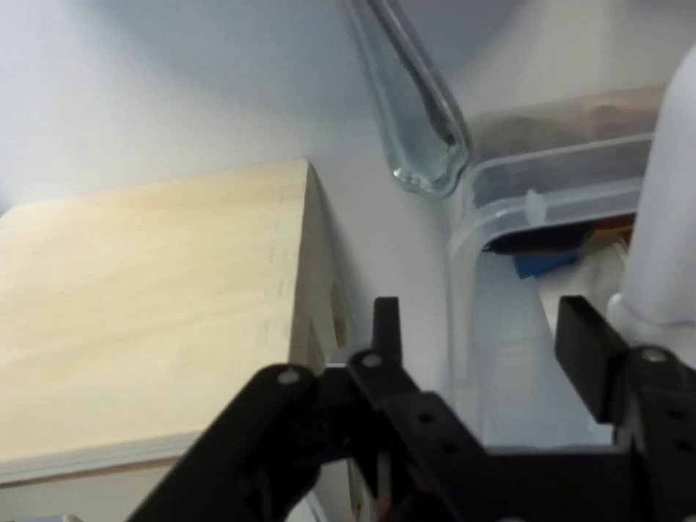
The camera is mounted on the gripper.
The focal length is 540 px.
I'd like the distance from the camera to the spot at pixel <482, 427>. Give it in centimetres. 37.6 centimetres
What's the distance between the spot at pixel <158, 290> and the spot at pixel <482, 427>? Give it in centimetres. 26.8 centimetres
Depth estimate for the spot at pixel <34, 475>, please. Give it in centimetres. 14.7 centimetres
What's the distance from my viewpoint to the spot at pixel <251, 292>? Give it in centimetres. 18.0 centimetres
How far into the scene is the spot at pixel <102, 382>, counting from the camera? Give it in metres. 0.159 metres
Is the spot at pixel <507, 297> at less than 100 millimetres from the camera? No
